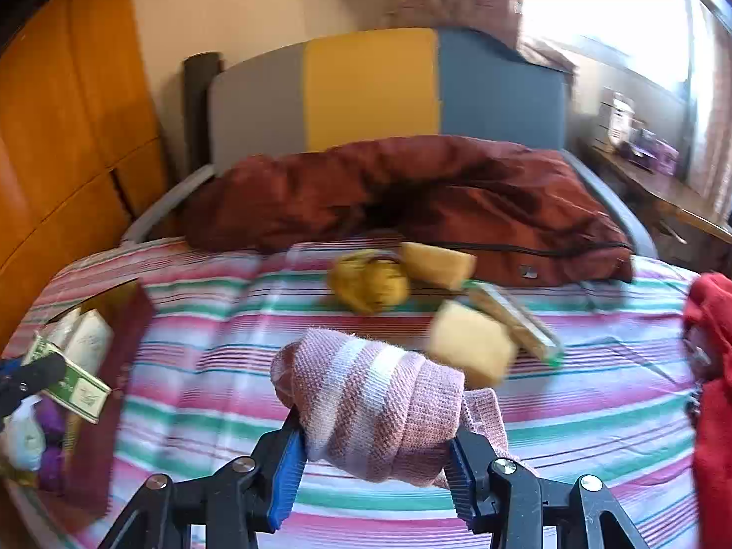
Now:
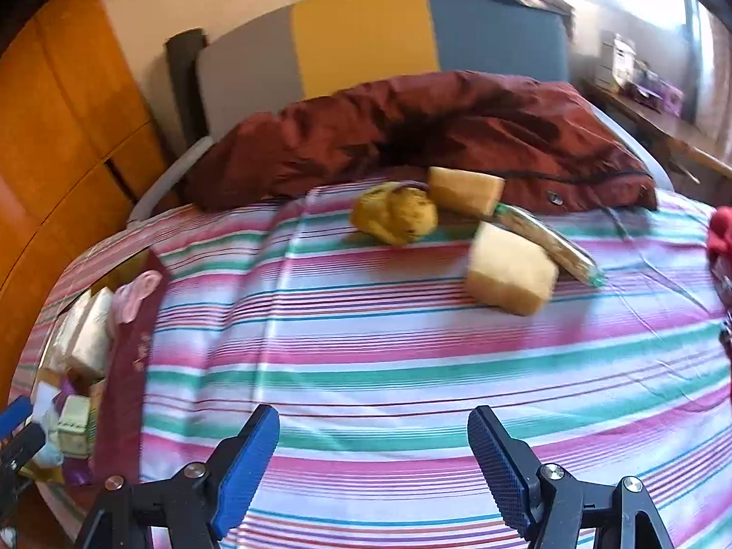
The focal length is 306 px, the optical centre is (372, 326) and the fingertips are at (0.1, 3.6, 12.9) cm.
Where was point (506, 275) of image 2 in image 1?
[460, 357]
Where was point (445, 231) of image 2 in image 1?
[415, 302]
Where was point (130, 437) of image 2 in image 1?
[104, 458]
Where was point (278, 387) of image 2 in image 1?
[242, 437]
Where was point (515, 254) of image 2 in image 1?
[472, 335]
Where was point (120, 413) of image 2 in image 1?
[96, 434]
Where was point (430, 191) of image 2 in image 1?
[403, 264]
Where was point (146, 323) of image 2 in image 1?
[128, 354]
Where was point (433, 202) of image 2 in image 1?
[405, 275]
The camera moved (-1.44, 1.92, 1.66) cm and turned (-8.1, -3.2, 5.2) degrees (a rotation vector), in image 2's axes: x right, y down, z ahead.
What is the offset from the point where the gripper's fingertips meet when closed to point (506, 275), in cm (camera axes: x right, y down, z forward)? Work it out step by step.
Same point in image 1: (460, 357)
Lens distortion: too large to triangulate
Depth ≈ 19.0 cm
Right of the camera ≈ 9.0 cm
Down from the camera ≈ -3.4 cm
From the fingertips = (right, down, depth) - fingertips = (9.0, -3.4, 19.0) - (0.1, 3.6, 12.9) = (8.9, -7.0, 6.1) cm
If I closed now, would that point be between the fingertips? no
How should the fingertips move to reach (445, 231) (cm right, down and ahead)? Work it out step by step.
Same point in image 1: (415, 302)
Lens distortion: too large to triangulate
Depth ≈ 26.9 cm
Right of the camera ≈ 6.8 cm
Down from the camera ≈ -8.8 cm
From the fingertips = (right, down, depth) - fingertips = (6.8, -8.8, 26.9) - (0.1, 3.6, 12.9) = (6.7, -12.4, 14.0) cm
If I closed now, would that point be between the fingertips? no
